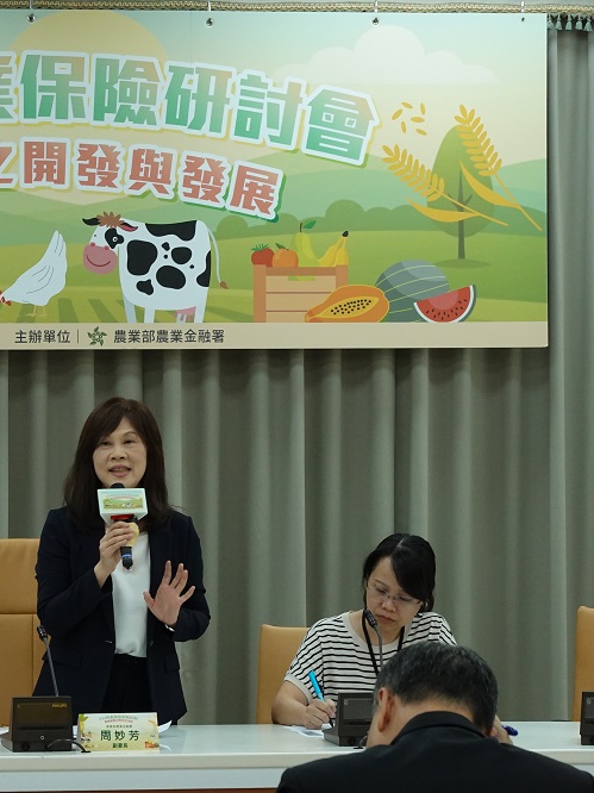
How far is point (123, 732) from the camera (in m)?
10.386
